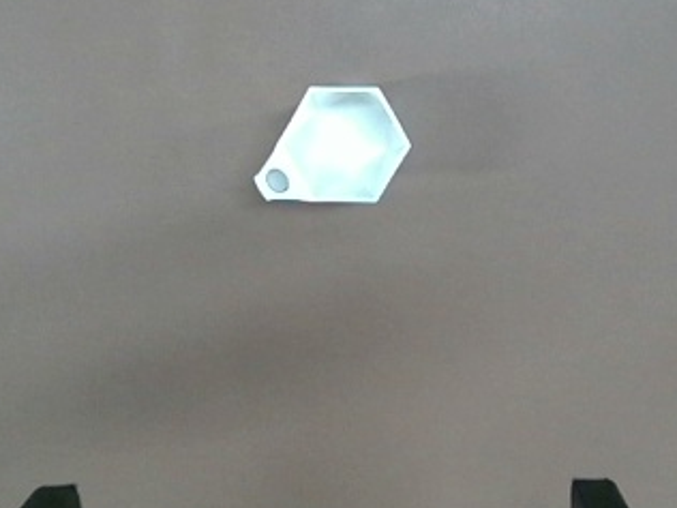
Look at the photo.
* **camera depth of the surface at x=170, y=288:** 69.2 cm.
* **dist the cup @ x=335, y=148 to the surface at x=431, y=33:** 11.6 cm.
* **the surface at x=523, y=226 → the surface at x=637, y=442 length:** 20.5 cm.
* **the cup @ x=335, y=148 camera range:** 64.8 cm.
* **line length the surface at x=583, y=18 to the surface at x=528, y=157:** 11.3 cm.
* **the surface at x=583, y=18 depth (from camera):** 60.6 cm.
